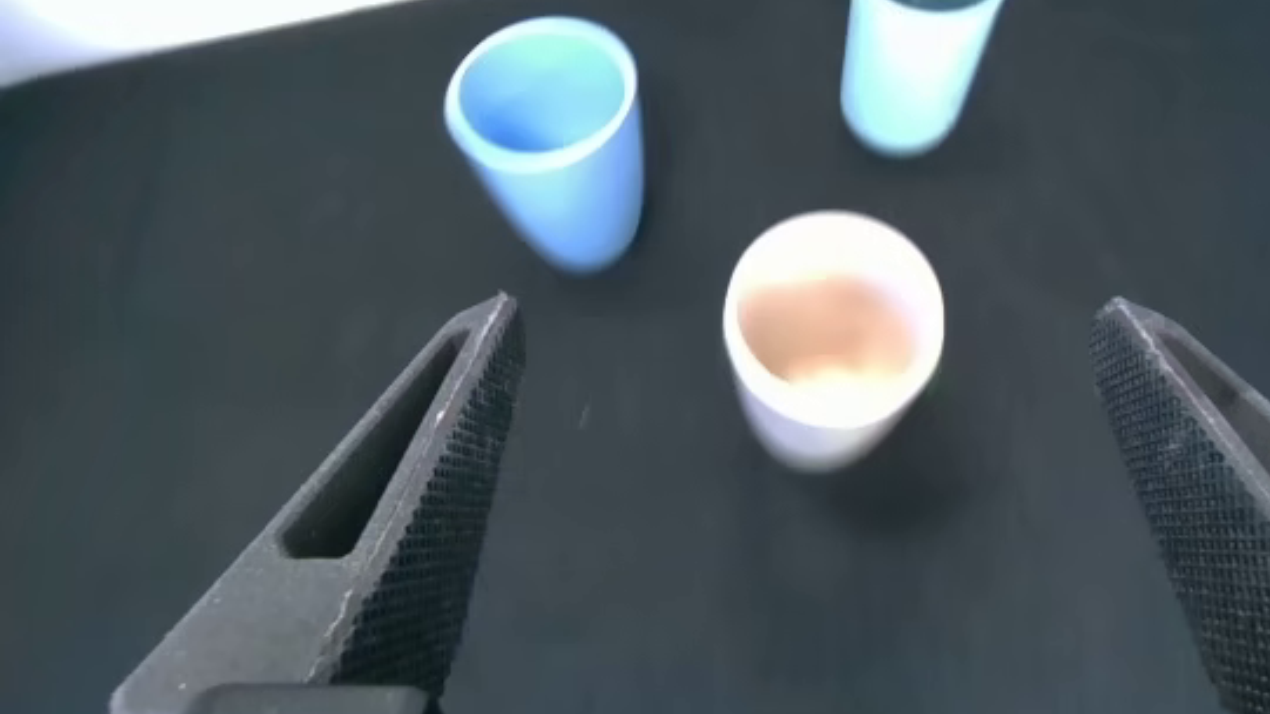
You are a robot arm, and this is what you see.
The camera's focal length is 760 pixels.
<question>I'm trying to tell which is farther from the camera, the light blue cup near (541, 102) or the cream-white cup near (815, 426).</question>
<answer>I'd go with the light blue cup.</answer>
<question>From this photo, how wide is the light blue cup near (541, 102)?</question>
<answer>Something like 7.3 centimeters.</answer>
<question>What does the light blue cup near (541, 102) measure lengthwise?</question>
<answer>Best guess, 11.2 centimeters.</answer>
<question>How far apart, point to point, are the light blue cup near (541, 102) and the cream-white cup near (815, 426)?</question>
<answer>21.2 centimeters or so.</answer>
